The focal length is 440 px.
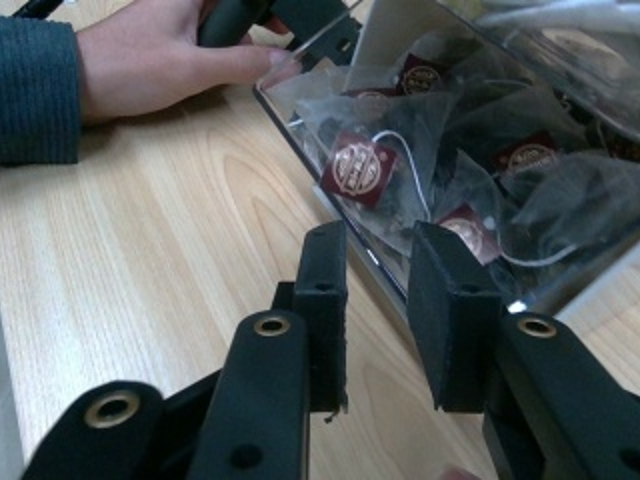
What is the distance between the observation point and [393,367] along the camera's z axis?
0.184 metres

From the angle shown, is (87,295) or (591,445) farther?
(87,295)

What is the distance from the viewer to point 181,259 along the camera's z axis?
0.215 metres

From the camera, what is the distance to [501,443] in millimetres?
67

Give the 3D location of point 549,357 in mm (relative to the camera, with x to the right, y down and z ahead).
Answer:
(34, 17, 63)

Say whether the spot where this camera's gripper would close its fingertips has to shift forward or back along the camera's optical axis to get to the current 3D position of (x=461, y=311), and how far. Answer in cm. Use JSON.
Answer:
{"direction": "back", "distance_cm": 3.7}

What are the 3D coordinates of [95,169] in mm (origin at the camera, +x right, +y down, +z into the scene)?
(-128, -40, 250)

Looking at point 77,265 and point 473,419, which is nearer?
point 473,419

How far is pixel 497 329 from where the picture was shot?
7.4 centimetres

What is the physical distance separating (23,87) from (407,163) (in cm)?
19.1

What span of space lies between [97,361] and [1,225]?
3.93 inches

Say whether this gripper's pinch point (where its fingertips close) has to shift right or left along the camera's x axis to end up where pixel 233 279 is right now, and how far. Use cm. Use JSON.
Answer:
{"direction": "left", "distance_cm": 5.4}

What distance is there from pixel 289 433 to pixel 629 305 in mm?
215

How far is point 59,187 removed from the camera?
24.1 cm

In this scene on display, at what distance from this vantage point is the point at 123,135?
0.268 m

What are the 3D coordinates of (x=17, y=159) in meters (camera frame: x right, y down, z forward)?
(-0.164, -0.044, 0.239)

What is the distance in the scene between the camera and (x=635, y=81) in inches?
2.74

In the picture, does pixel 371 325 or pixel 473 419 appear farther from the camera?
pixel 371 325

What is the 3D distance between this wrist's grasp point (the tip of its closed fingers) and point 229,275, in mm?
113

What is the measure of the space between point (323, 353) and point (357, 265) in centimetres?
13.8

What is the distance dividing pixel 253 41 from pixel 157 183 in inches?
5.75

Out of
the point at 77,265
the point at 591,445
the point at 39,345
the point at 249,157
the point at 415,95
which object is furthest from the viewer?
the point at 249,157

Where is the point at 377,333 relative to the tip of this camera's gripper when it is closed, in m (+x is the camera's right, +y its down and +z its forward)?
(0.013, 0.033, 0.082)

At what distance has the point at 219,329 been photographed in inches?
7.58

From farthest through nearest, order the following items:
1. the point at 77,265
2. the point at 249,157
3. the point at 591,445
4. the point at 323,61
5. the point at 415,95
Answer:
the point at 249,157
the point at 323,61
the point at 77,265
the point at 415,95
the point at 591,445

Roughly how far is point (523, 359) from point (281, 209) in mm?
185

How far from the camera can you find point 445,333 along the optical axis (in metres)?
0.078
